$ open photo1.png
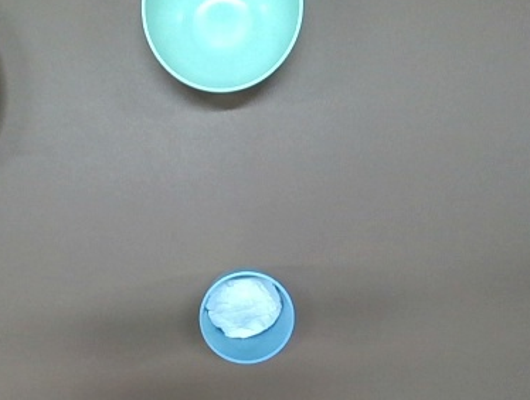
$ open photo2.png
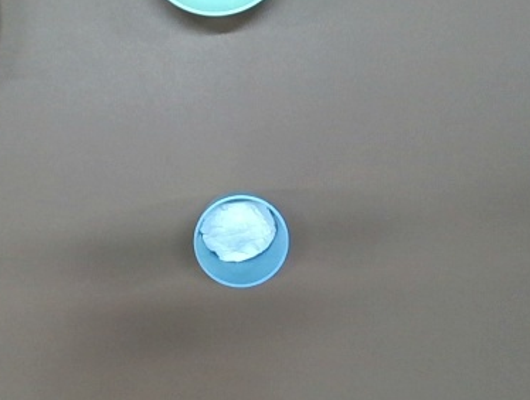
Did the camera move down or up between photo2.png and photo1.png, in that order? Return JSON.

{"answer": "up"}

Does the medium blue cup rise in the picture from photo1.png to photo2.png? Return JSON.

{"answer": "yes"}

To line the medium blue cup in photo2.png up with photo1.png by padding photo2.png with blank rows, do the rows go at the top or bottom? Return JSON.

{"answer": "top"}

